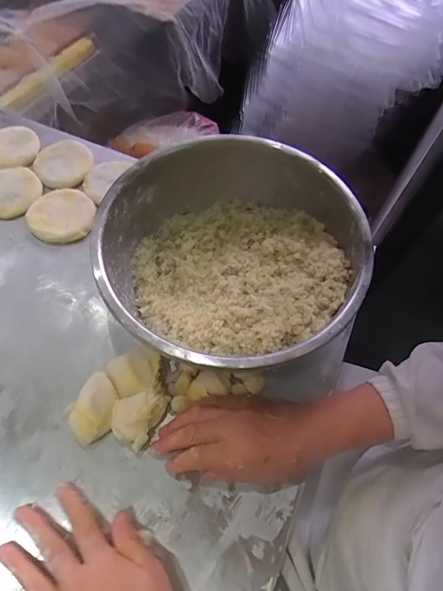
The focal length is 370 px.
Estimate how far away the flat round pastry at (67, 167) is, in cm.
56.4
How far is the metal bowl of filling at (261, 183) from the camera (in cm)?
43.5
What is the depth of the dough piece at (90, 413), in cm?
38.9
